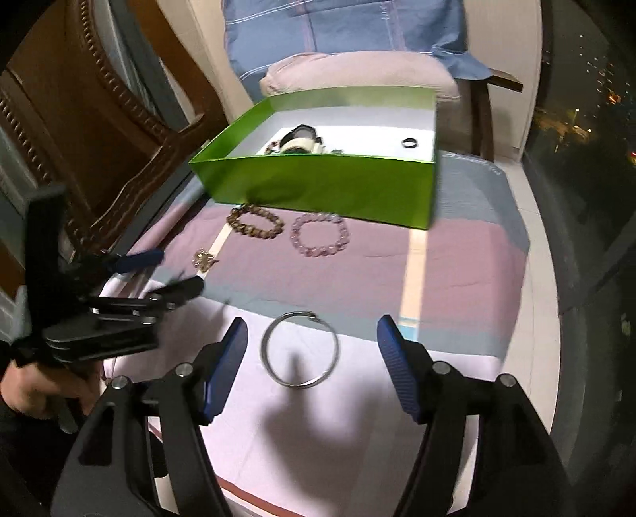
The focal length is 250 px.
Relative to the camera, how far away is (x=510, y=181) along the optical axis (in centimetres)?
75.9

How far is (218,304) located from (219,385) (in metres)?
0.15

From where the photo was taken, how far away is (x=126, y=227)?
0.24 meters

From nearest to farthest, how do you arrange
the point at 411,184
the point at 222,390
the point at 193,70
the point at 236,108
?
1. the point at 222,390
2. the point at 411,184
3. the point at 193,70
4. the point at 236,108

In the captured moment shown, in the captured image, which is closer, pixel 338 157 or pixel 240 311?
pixel 338 157

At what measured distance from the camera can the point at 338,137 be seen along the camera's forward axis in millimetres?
334

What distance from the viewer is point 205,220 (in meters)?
0.29

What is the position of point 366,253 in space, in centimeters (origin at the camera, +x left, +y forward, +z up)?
(-4.5, 21.1, 0.4)

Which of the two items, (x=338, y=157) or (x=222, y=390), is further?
(x=338, y=157)

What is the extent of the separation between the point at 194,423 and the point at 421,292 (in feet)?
0.57

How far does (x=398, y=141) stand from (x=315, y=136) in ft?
0.39

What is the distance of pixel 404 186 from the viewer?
177 millimetres

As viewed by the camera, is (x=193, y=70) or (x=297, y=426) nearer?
(x=297, y=426)

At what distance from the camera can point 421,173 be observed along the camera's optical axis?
160mm

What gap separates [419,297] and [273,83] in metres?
0.46

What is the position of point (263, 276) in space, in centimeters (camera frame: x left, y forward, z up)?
(4.7, 22.3, -1.6)

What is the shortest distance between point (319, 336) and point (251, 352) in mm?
57

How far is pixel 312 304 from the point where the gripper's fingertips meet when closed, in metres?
0.07

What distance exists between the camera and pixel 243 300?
0.695 feet

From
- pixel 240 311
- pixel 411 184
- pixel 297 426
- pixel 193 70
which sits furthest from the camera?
pixel 193 70

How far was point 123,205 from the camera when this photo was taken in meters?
0.23

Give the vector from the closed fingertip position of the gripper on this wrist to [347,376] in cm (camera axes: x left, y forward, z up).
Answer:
(-2.1, 2.7, -4.6)

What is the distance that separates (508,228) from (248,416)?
28.5 cm

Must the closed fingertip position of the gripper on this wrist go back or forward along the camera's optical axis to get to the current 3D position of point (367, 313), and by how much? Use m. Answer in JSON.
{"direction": "forward", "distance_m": 0.050}

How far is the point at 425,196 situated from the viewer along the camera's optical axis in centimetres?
17.6

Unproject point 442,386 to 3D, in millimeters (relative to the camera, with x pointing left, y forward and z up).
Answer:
(-42, 64, -42)

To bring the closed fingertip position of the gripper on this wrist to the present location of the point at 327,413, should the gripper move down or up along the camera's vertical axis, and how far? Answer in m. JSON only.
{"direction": "down", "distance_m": 0.070}
